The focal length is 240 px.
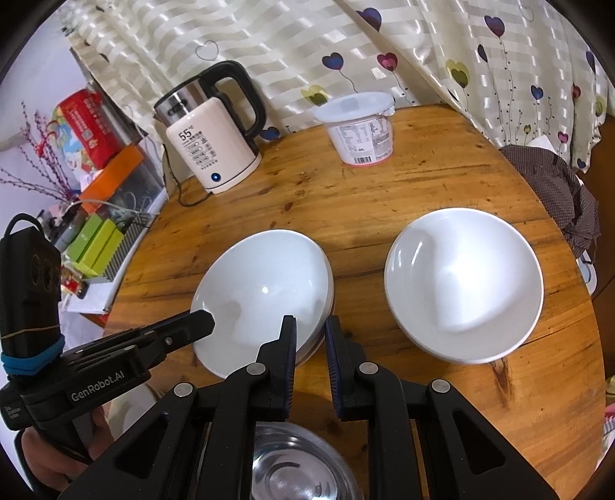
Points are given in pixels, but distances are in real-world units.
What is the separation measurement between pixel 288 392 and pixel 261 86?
53.4 cm

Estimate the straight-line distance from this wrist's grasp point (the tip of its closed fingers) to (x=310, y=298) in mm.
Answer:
35

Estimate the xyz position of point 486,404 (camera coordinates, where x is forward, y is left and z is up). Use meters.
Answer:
(0.111, -0.132, -0.106)

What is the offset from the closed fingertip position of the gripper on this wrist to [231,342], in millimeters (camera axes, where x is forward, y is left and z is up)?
(35, 58, -25)

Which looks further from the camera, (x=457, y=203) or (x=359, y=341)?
(x=457, y=203)

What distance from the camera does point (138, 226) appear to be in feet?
1.818

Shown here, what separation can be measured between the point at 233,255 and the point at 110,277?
0.533 m

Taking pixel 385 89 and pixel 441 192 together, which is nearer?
pixel 441 192

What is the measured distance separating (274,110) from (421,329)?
0.516 meters

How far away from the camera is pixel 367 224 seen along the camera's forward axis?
10.10 inches

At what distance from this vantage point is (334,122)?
0.871ft

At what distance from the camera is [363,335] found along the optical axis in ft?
0.612

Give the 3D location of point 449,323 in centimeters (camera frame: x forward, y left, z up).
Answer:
(14.7, -10.5, -4.6)

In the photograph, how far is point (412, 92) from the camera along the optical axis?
42.0 cm

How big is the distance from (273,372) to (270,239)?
118mm

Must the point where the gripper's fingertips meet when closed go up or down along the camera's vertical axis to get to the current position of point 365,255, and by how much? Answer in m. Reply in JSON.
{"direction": "up", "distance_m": 0.042}

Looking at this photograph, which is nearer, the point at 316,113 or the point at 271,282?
the point at 271,282

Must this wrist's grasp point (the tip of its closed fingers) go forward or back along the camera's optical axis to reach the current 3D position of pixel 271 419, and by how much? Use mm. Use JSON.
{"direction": "back", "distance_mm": 64}

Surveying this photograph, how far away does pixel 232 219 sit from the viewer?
1.205ft

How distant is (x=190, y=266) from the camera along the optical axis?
340mm

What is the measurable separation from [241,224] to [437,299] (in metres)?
0.289

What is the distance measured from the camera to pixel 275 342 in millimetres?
95

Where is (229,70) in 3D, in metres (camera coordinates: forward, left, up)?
(0.304, 0.140, 0.343)

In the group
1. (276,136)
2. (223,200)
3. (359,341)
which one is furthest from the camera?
(276,136)

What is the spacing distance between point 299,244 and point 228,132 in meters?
0.346

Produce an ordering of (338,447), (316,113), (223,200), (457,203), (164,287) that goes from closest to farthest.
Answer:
1. (338,447)
2. (457,203)
3. (316,113)
4. (164,287)
5. (223,200)

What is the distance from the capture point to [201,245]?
0.360 meters
